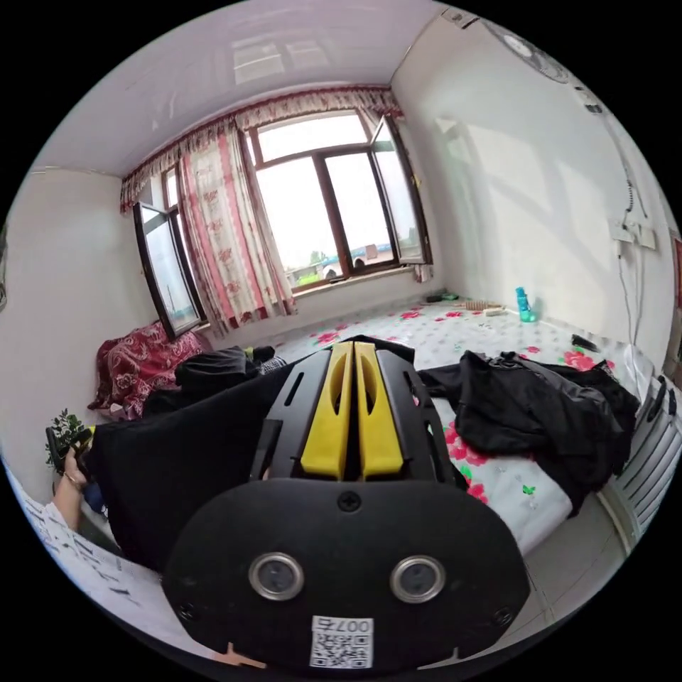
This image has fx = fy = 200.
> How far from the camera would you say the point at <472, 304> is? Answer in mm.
Approx. 1625 millimetres.
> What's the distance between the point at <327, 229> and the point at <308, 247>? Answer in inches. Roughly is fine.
Approx. 12 inches.
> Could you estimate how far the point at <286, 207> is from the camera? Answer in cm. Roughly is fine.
Approx. 185 centimetres.
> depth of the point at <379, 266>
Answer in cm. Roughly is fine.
Approx. 227 centimetres.
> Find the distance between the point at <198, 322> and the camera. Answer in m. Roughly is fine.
Approx. 2.09 metres.
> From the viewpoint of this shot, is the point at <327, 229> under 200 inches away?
Yep.
